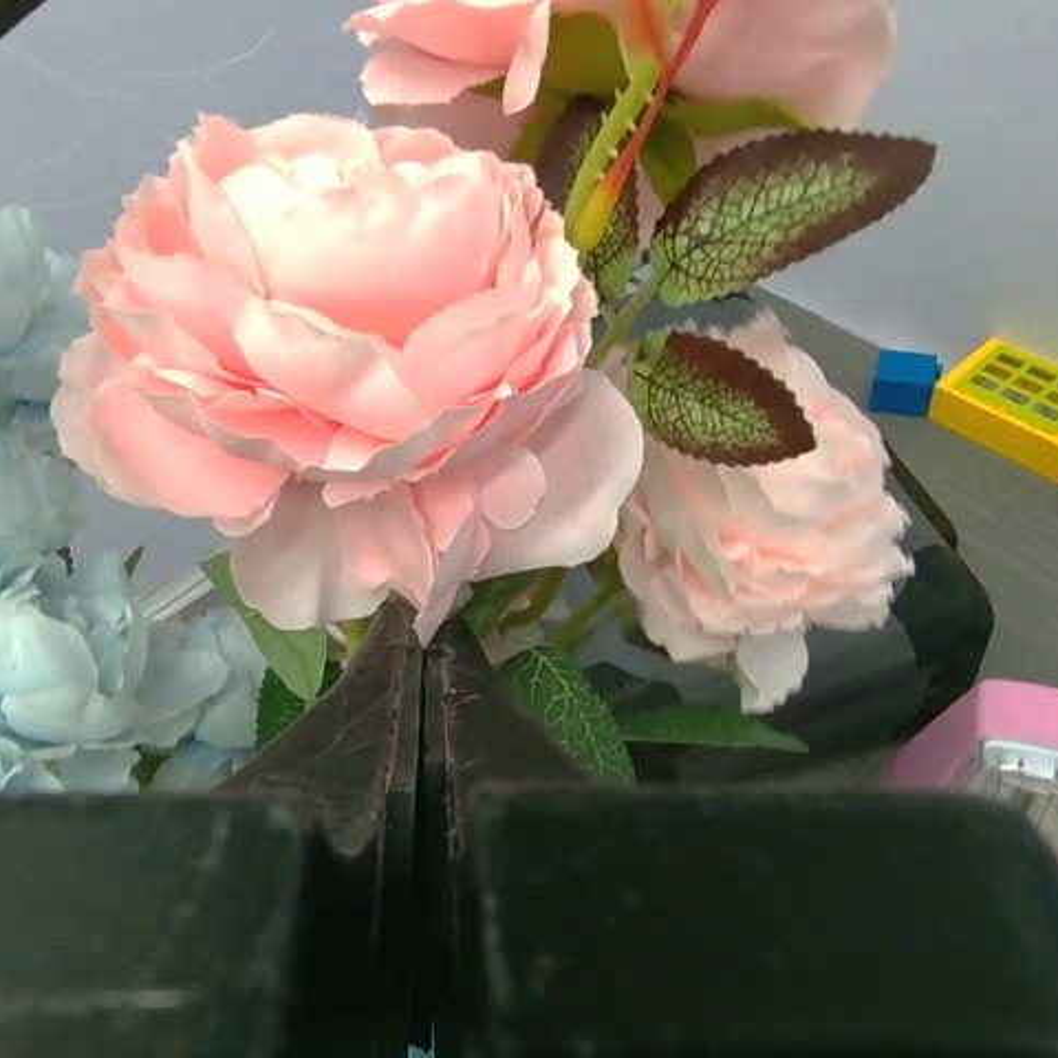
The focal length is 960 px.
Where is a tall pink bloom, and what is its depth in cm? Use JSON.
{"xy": [331, 395], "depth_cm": 11.0}
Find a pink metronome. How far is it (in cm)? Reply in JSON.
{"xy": [1012, 748], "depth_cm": 32.0}
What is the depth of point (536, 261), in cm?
11.8
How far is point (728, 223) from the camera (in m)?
0.141
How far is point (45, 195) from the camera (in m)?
0.578
